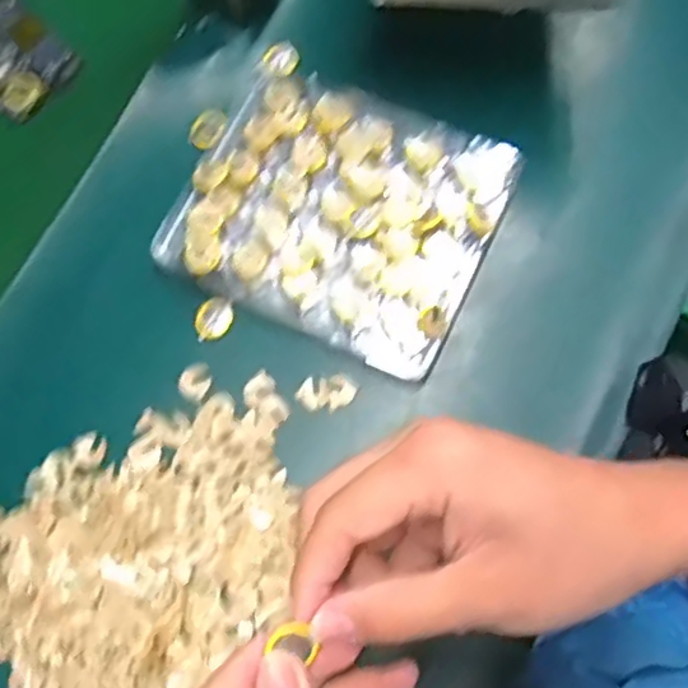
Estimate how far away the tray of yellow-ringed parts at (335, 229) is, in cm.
45.1
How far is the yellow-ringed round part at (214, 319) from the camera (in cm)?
44.6
